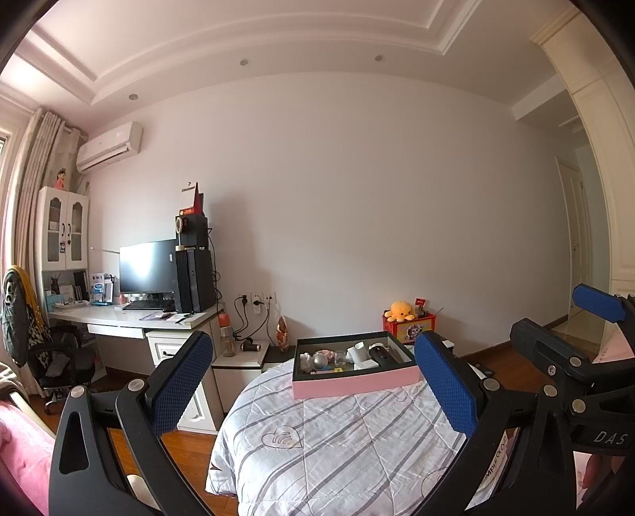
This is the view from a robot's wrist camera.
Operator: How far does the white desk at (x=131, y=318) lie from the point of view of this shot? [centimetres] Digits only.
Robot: 115
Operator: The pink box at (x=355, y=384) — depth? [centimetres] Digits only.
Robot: 46
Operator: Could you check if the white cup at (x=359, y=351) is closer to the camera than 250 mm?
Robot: No.
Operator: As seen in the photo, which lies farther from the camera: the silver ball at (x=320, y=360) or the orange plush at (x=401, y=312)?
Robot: orange plush
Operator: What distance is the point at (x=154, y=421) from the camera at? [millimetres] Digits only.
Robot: 59
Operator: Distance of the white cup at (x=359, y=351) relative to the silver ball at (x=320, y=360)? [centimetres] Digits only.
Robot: 11
